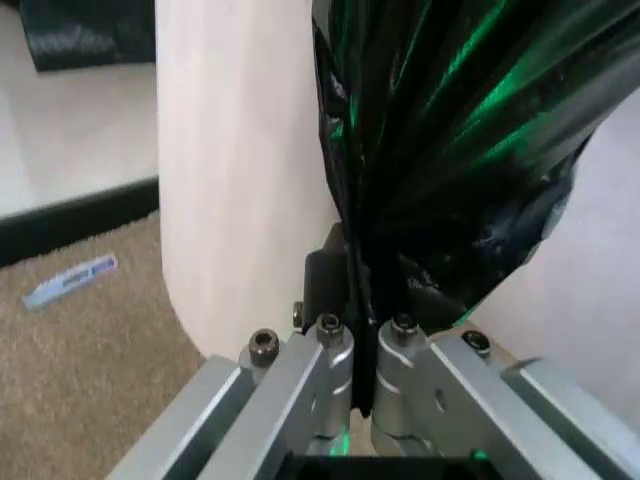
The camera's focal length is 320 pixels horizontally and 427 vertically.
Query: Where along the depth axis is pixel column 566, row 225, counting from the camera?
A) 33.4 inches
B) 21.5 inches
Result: B
